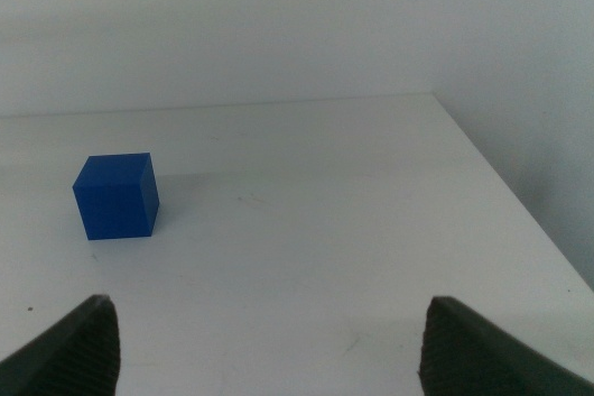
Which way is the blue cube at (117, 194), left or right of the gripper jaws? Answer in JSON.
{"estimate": "left"}

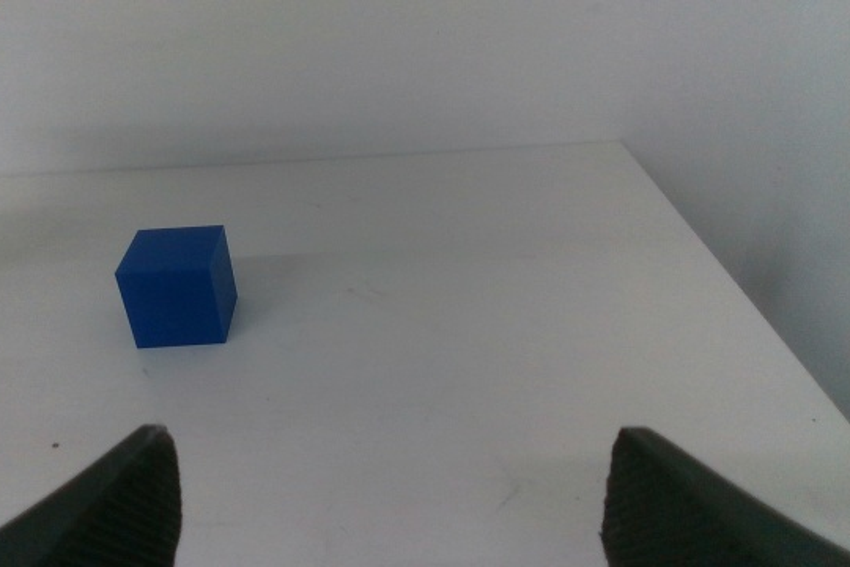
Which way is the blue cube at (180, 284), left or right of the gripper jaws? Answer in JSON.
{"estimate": "left"}

